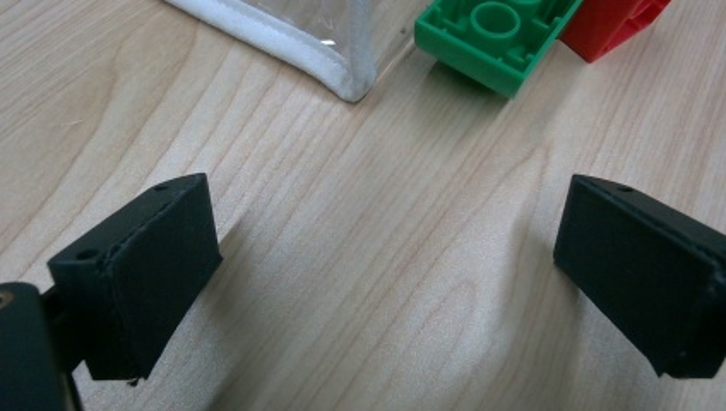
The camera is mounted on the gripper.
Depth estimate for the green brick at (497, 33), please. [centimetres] roughly 10.1cm
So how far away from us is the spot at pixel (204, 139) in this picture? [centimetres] roughly 10.9cm
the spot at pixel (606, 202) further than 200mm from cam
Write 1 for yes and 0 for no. 0
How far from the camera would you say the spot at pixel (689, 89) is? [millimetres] roughly 118mm
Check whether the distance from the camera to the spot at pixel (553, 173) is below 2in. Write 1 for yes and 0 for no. 0
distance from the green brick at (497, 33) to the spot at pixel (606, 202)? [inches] roughly 2.2in
